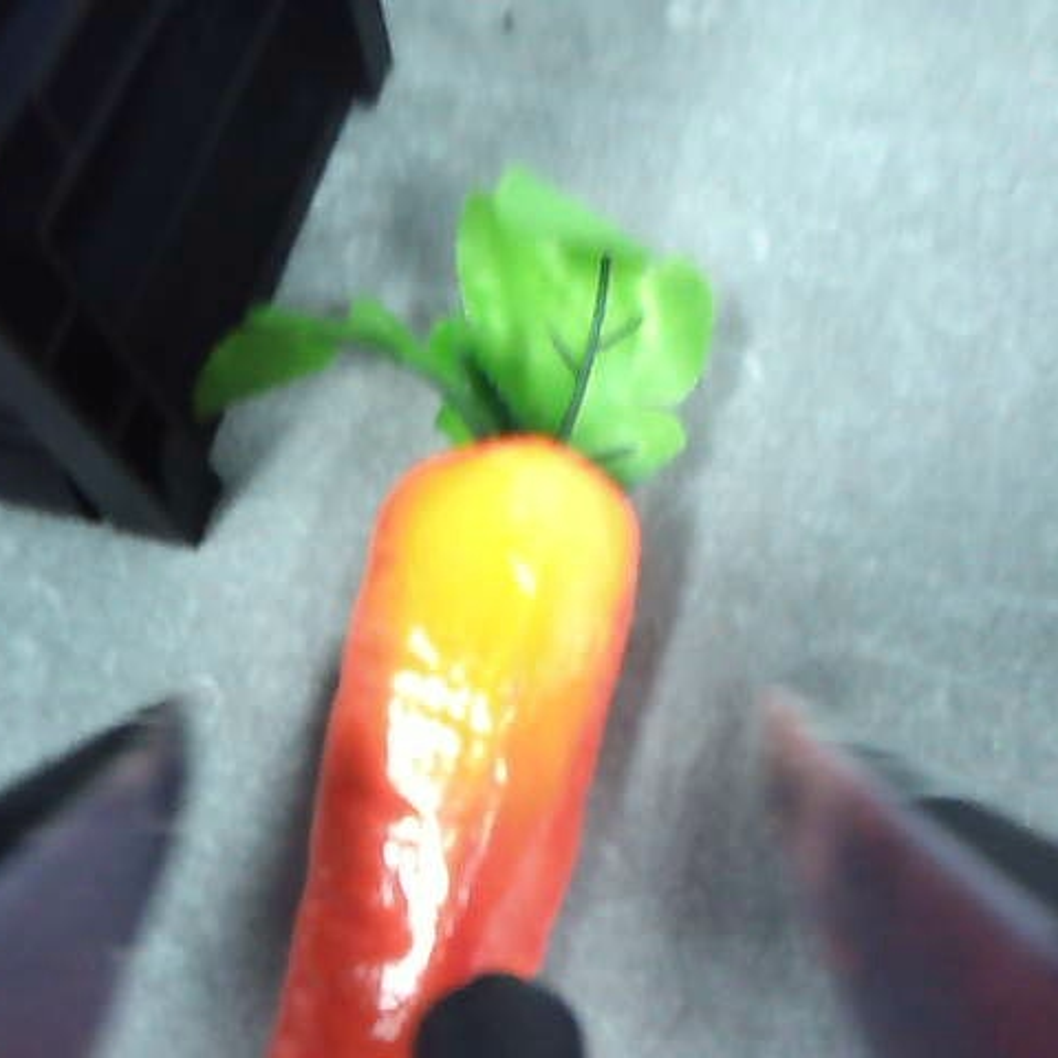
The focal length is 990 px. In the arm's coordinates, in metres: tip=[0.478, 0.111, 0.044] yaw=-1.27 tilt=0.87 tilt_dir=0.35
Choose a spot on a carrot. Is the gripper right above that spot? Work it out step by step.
Carrot: at (466, 730)
Going straight down, the gripper lands at: (481, 717)
Gap right in the picture ≈ -0.001 m
Gap up in the picture ≈ -0.005 m
Picture right, in the arm's axes = (cos(yaw), sin(yaw)) = (cos(-1.27), sin(-1.27)) = (0.296, -0.955)
Picture up, in the arm's axes = (-sin(yaw), cos(yaw)) = (0.955, 0.296)
Move = gap right × picture right + gap up × picture up = -0.001 × (0.296, -0.955) + (-0.005) × (0.955, 0.296) = (-0.005, -0.001) m
Target = tip + move = (0.478, 0.111) + (-0.005, -0.001) = (0.473, 0.110) m
Distance to move = √((-0.005)² + (-0.001)²) = 0.005 m
Lined up (within 0.02 m)? 0.005 < 0.02, so yes
